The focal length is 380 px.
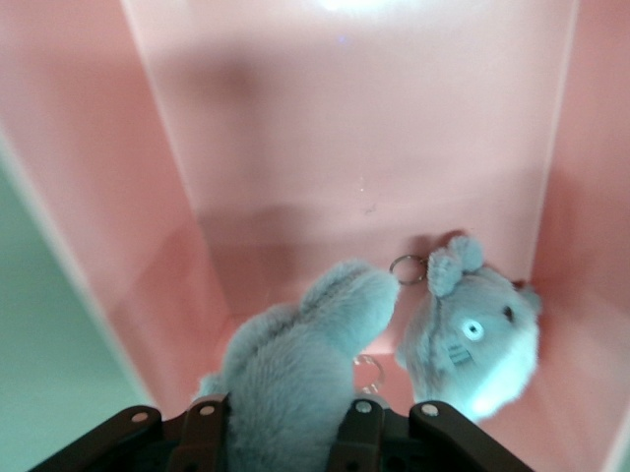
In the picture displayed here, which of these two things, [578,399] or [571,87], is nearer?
[571,87]

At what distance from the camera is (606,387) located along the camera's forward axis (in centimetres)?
18.9

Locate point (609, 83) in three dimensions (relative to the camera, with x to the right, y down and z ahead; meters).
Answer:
(0.126, -0.066, 0.162)

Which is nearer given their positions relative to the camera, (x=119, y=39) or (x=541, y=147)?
(x=119, y=39)

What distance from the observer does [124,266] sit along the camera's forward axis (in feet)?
0.614

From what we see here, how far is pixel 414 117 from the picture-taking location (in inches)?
8.14

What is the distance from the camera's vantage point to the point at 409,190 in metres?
0.229

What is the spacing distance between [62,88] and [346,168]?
0.466 ft

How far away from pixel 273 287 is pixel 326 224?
0.066 m

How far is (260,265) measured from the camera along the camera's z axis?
0.267m

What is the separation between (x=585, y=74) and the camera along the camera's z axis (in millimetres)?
177

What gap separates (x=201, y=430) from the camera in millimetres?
104

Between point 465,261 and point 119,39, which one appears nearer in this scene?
point 119,39

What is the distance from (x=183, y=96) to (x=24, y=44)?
7.9cm

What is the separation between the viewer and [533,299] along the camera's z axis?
0.791 ft

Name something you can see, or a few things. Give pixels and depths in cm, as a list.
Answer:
- grey plush toy [294, 365]: 12.1 cm

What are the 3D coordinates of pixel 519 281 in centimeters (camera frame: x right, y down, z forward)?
(13.6, 3.0, 25.5)

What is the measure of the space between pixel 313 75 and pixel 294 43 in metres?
0.018
